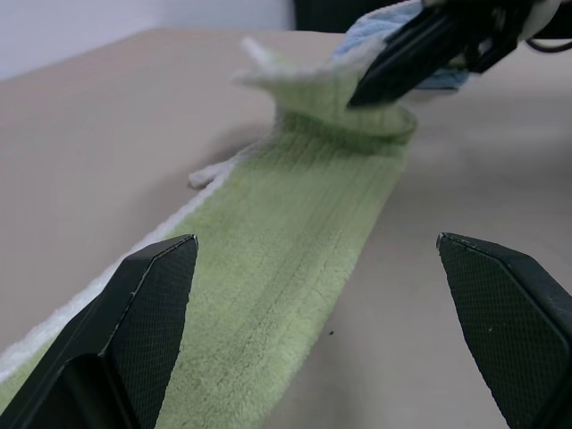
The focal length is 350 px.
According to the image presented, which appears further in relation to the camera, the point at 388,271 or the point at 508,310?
the point at 388,271

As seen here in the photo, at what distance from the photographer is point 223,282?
17.4 cm

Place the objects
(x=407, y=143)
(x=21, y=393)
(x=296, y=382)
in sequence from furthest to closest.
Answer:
(x=407, y=143) > (x=296, y=382) > (x=21, y=393)

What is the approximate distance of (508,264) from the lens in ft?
0.240

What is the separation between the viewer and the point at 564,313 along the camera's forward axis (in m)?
0.060

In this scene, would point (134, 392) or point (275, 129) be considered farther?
point (275, 129)

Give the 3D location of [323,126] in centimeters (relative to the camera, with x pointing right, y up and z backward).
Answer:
(2.8, 6.8, -26.7)

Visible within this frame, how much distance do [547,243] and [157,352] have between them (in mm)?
204

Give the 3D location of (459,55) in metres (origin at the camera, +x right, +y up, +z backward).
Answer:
(0.094, 0.087, -0.188)

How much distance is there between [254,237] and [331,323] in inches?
2.64

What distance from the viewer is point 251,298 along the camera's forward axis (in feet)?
0.536

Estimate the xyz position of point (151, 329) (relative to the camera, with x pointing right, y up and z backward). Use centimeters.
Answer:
(-2.7, -2.3, -7.0)

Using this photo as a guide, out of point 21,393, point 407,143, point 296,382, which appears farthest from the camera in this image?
point 407,143

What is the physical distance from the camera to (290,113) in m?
0.274

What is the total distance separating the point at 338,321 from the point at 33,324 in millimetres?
148

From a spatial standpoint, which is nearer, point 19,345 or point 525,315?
point 525,315

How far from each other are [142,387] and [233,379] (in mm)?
74

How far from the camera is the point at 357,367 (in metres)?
0.141

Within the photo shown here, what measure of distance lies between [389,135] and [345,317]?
157mm

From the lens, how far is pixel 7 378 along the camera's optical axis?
0.487 feet

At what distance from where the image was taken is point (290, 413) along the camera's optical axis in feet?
0.418

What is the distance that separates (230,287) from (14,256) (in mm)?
147

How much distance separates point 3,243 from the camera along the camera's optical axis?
0.738ft
